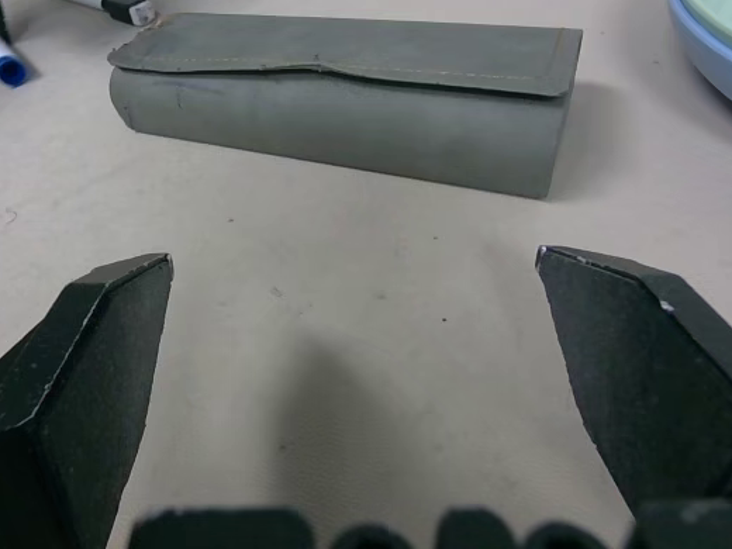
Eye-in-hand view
**Question:** distance the light blue plate and the grey case
Tell me briefly.
**Answer:** About 3.8 inches, straight-line.

**Question:** What does the grey case measure across? Tell me briefly.
**Answer:** 1.9 inches

